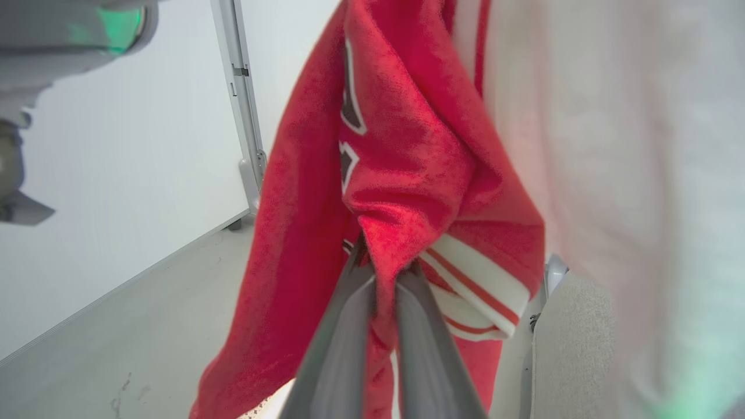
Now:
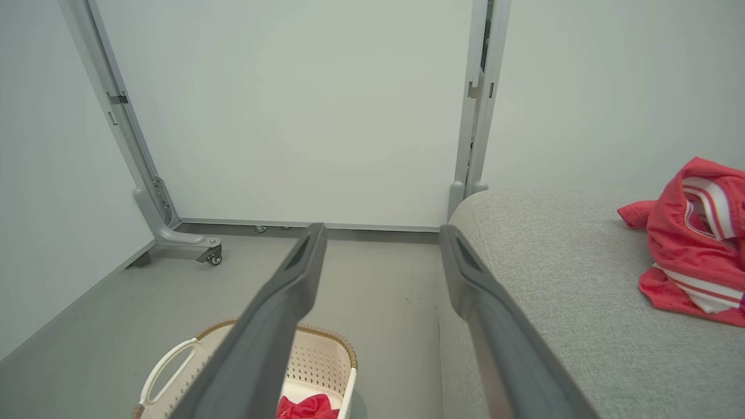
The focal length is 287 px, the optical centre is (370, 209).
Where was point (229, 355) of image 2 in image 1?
on the gripper
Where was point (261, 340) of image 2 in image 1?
on the gripper
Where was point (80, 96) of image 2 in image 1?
[210, 65]
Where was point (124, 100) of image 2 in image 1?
[246, 73]
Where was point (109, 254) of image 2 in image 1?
[209, 215]
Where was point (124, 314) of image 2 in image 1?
[211, 273]
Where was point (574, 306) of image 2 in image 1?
out of view
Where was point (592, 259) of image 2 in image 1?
out of view
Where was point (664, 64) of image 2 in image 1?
out of view
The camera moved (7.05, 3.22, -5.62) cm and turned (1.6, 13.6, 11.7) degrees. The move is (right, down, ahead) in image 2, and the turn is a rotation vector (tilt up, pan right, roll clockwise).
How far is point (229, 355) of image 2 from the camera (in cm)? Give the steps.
Same point in image 1: it moves with the camera, so can't triangulate
Depth ≈ 6.1 cm
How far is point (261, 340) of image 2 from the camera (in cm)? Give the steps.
Same point in image 1: it moves with the camera, so can't triangulate
Depth ≈ 6.5 cm
